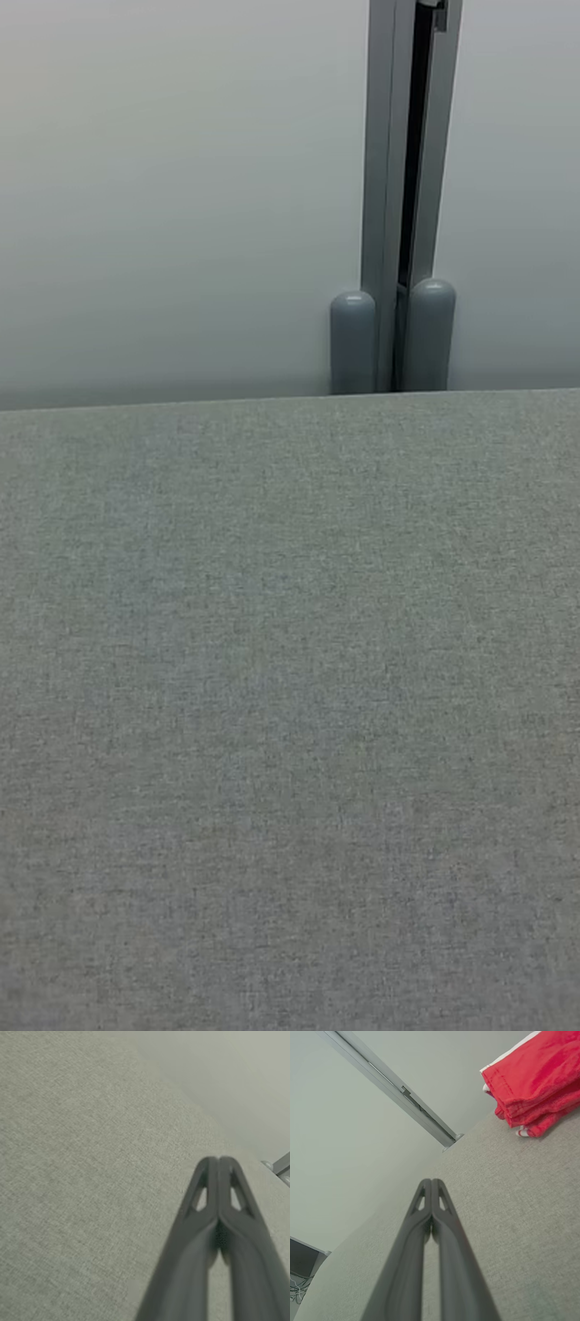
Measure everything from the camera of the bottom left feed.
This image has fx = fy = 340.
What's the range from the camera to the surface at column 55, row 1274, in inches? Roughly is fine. I'd say 8 in.
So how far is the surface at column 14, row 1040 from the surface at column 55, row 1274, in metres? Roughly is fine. That's roughly 0.20 m.
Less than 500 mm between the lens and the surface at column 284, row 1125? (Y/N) N.
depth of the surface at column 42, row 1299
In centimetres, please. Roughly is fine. The depth is 20 cm.
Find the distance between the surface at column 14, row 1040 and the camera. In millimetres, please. I'd estimate 297 mm.
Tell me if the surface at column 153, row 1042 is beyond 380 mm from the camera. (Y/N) Y.
